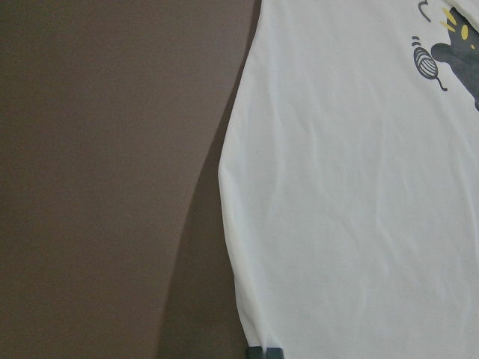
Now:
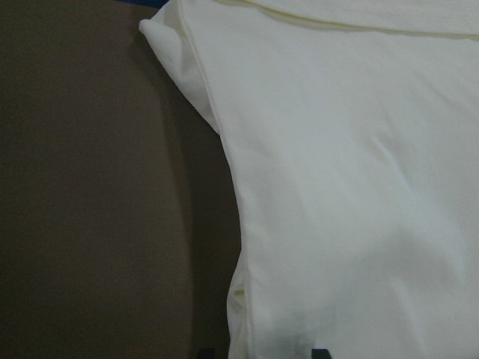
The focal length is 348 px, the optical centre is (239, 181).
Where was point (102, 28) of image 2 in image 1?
out of view
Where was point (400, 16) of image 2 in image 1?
out of view
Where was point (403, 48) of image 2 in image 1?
out of view
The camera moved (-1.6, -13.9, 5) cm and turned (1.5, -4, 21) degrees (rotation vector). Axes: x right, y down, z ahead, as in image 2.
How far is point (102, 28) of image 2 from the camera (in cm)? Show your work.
Same point in image 1: out of view, so can't triangulate
Estimated depth ≈ 20.6 cm
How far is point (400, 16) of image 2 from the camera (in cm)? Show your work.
Same point in image 1: out of view, so can't triangulate
Estimated depth ≈ 27.5 cm
